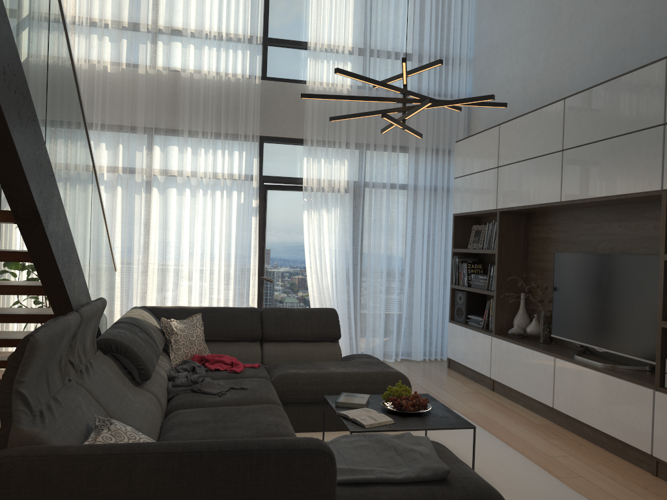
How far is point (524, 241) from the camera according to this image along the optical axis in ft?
17.7

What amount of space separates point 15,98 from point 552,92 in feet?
14.7

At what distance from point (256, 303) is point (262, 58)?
2.72 metres

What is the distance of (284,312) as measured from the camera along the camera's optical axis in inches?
187

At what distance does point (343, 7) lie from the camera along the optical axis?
20.9 ft

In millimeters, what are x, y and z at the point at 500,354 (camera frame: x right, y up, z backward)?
(1503, -941, -5198)

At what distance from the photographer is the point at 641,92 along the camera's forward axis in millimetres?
3599

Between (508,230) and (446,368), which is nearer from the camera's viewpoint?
(508,230)

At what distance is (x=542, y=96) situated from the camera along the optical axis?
5.30 metres

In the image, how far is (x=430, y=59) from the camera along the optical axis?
262 inches

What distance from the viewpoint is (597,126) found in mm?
3997

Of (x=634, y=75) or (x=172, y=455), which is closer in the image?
(x=172, y=455)

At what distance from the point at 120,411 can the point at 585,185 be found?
132 inches

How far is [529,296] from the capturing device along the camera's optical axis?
212 inches

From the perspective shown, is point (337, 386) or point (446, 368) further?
point (446, 368)

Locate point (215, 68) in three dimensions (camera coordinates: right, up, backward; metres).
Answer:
(-1.25, 1.91, -6.09)

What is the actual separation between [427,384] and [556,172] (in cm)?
233

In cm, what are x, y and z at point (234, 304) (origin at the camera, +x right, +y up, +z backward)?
(-105, -58, -617)

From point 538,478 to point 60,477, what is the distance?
261cm

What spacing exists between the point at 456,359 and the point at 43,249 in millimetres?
4562

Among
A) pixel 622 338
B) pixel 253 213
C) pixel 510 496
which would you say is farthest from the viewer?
pixel 253 213

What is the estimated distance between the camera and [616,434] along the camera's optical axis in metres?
3.71

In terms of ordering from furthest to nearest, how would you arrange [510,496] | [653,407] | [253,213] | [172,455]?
[253,213] > [653,407] > [510,496] > [172,455]
